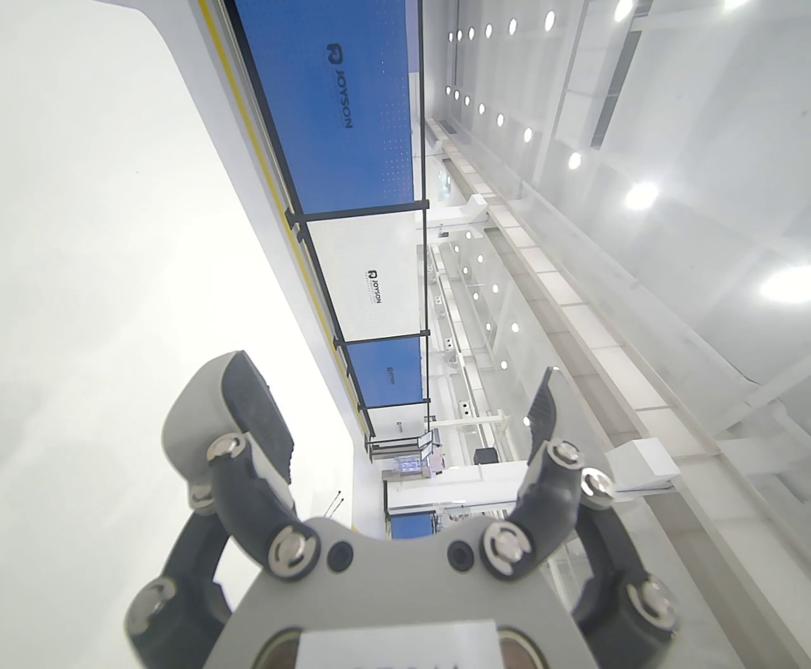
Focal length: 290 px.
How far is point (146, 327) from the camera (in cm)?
22.8
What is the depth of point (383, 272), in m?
2.15
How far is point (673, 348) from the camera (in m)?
3.04
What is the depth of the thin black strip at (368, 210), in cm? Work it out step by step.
Physical size: about 88.4 cm
Edges: (295, 219), (429, 203)
Apparent size = sqrt((429 - 295)^2 + (219 - 203)^2) = 135 px
Distance = focal length * physical size / apparent size = 290 * 88.4 / 135 = 189.9 cm
